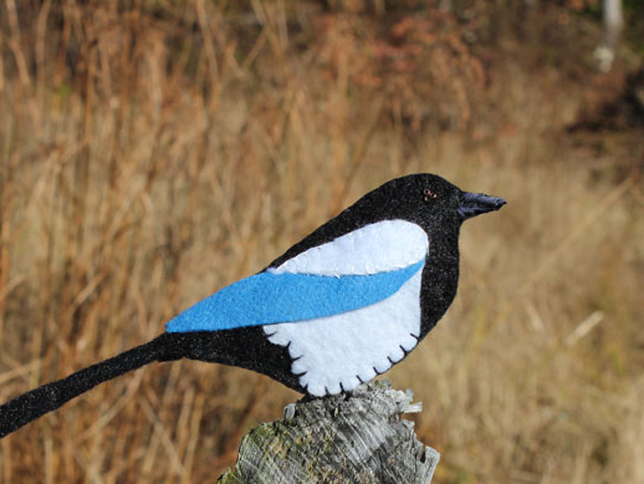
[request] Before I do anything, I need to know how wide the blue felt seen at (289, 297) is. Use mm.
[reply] It's about 14 mm across.
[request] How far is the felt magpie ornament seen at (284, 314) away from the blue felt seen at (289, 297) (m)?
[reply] They're about 0.005 m apart.
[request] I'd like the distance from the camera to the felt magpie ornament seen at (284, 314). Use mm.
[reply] 316 mm from the camera.
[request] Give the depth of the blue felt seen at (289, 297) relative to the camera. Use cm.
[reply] Its depth is about 31.7 cm.
